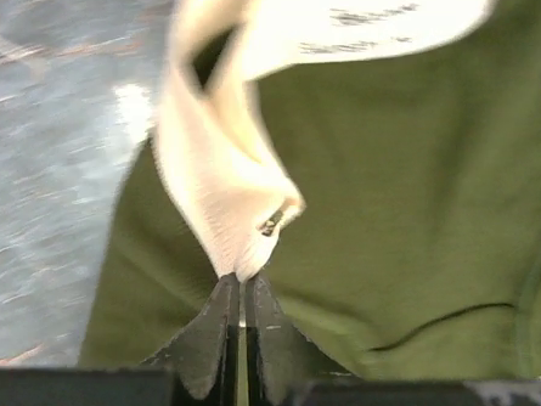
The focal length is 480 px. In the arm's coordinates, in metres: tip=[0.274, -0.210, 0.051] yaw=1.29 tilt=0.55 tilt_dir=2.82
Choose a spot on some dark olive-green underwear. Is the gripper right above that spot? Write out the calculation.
Dark olive-green underwear: at (458, 246)
Where the gripper would land: (242, 241)
Error right in the image ≈ 0.085 m
Error up in the image ≈ -0.003 m
Image right, in the arm's axes = (cos(yaw), sin(yaw)) = (cos(1.29), sin(1.29)) = (0.277, 0.961)
Image up, in the arm's axes = (-sin(yaw), cos(yaw)) = (-0.961, 0.277)
Move = error right × image right + error up × image up = 0.085 × (0.277, 0.961) + (-0.003) × (-0.961, 0.277) = (0.026, 0.081) m
New position = tip + move = (0.274, -0.210) + (0.026, 0.081) = (0.300, -0.129) m
Distance to move = √(0.026² + 0.081²) = 0.085 m
Lined up (within 0.02 m)? 0.085 ≥ 0.02, so no
